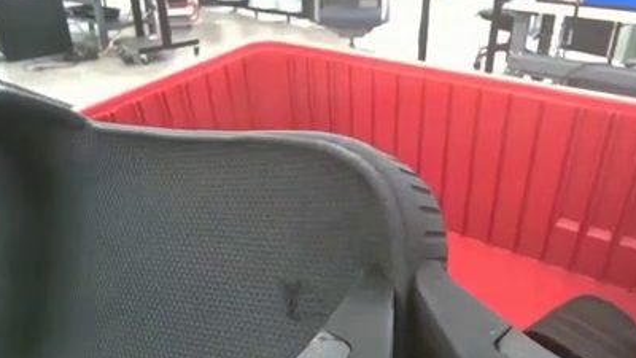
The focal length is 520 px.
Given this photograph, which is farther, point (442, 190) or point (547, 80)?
point (547, 80)

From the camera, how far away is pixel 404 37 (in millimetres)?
3730

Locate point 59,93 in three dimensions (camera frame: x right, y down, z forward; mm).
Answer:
(-1910, -635, 3972)

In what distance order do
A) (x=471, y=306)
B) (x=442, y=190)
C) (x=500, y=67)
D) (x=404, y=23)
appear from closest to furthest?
(x=471, y=306)
(x=442, y=190)
(x=500, y=67)
(x=404, y=23)

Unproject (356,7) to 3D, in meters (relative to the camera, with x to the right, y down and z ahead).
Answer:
(0.308, -1.321, 3.996)

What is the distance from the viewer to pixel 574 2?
2566 millimetres

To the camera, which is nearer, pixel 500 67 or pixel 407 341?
pixel 407 341

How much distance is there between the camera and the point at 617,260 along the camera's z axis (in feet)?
1.693

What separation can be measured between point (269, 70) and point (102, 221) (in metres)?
0.529

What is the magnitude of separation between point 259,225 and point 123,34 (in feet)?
17.869

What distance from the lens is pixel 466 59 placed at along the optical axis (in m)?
3.606

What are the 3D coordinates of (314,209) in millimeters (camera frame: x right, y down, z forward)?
(-1, 8, 133)

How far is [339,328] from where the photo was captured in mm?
74

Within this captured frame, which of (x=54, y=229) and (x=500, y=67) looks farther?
(x=500, y=67)

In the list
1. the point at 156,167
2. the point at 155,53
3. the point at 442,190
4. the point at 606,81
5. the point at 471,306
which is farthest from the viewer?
the point at 155,53

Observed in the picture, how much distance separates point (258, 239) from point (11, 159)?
98mm

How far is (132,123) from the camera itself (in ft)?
1.808

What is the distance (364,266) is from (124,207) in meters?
0.089

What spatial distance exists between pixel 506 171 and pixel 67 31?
5.105 metres

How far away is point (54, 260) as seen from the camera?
179mm

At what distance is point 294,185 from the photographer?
0.138 meters

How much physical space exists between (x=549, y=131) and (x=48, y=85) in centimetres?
438.6

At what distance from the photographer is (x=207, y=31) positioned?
213.30 inches
